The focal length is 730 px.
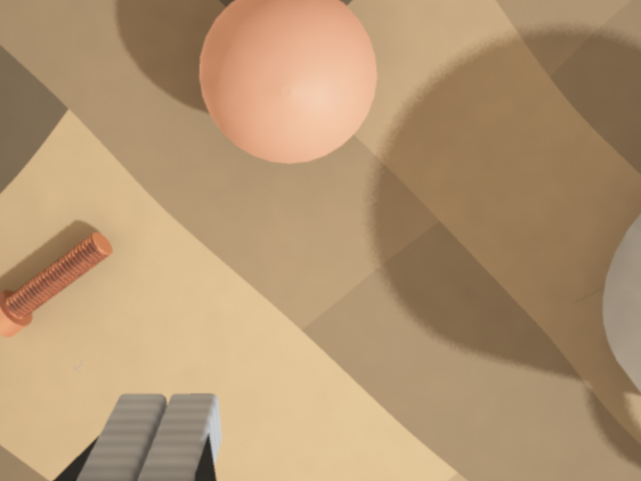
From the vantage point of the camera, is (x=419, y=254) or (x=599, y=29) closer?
(x=599, y=29)

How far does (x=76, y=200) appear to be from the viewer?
211 mm

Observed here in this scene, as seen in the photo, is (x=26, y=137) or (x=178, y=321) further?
(x=178, y=321)

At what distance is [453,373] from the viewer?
0.23 m

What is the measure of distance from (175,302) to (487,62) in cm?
11.6

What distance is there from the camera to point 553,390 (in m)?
0.24

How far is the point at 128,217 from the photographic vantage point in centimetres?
21.3

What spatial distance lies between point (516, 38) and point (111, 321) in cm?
14.5

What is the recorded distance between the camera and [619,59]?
0.20 meters

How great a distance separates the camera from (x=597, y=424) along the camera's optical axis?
244mm

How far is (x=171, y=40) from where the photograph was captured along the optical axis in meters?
0.20

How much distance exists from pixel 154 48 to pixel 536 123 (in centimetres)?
10.8

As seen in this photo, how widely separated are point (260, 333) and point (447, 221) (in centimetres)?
6.7

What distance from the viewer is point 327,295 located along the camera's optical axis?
0.22 metres

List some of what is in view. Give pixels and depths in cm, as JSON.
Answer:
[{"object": "ball", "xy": [287, 72], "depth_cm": 15.7}, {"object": "bolt", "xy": [43, 286], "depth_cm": 21.0}]

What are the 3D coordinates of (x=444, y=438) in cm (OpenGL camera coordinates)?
(4.2, -6.6, -24.5)

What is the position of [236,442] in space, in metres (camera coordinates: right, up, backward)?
(-0.028, -0.067, -0.244)
